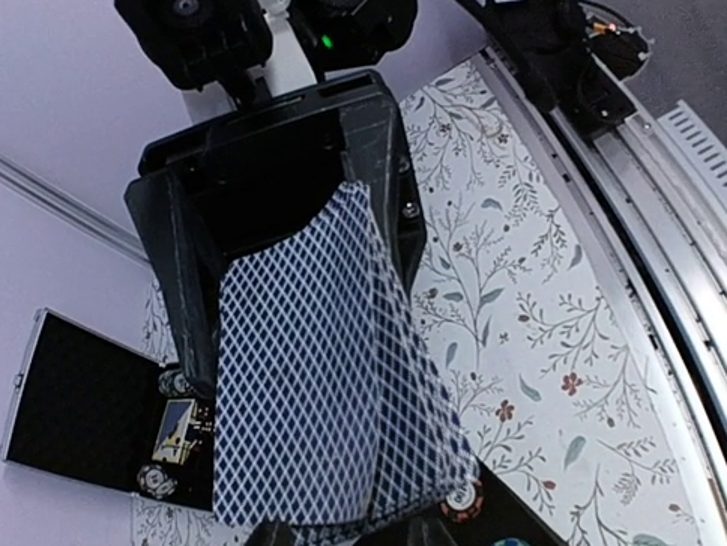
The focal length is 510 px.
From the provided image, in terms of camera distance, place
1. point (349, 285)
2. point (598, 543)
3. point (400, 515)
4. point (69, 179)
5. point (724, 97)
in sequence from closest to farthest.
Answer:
point (400, 515), point (349, 285), point (598, 543), point (724, 97), point (69, 179)

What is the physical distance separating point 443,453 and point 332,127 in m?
0.119

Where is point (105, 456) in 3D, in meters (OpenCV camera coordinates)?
(-0.344, 0.245, 0.596)

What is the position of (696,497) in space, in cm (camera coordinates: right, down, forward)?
(24.9, 16.4, 30.1)

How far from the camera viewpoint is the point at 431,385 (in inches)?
4.20

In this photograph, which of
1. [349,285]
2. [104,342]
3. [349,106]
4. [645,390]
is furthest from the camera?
[104,342]

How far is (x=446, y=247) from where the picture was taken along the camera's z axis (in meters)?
0.545

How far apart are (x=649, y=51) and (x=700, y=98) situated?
9.6 centimetres

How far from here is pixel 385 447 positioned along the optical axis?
0.354 ft

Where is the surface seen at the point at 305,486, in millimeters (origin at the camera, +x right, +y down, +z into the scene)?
(-14, 52, 118)

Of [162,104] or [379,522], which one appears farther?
[162,104]

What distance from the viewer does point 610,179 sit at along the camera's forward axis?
1.512 feet

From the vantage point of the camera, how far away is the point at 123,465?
0.619m

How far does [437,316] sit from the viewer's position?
1.684ft

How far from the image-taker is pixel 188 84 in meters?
0.150

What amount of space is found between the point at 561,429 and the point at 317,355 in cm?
32.5

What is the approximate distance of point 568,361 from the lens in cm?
41.1

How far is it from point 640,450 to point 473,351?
7.18 inches

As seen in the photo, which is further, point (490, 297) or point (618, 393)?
point (490, 297)

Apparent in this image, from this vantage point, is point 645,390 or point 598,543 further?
point 645,390

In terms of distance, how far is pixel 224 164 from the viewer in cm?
17.8

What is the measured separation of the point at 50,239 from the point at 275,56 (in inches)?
30.62

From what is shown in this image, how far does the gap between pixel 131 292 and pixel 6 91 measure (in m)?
0.428
